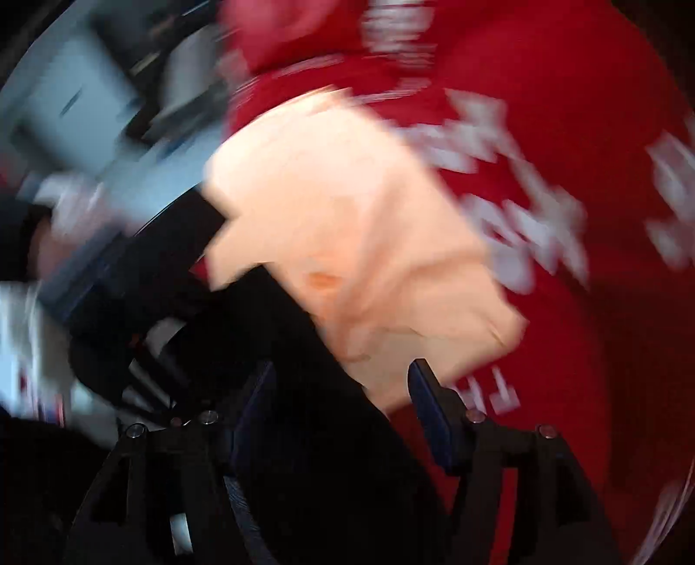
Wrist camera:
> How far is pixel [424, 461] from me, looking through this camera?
7 in
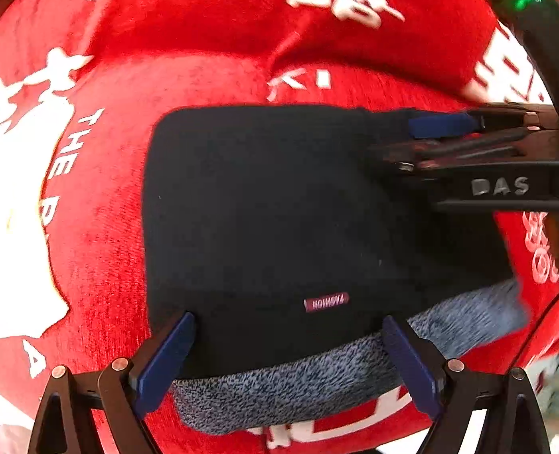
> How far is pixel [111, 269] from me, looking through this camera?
6 in
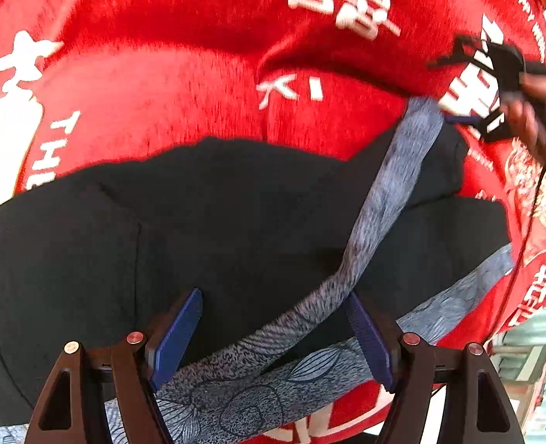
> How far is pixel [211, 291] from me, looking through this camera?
5 in
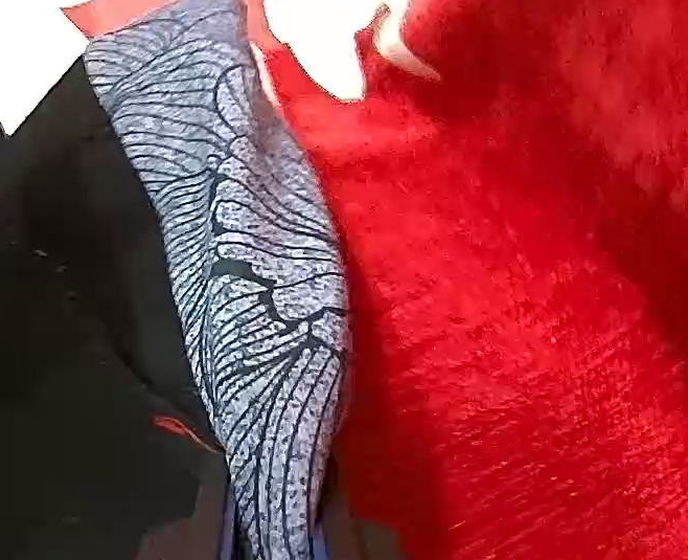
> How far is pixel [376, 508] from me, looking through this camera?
6 in
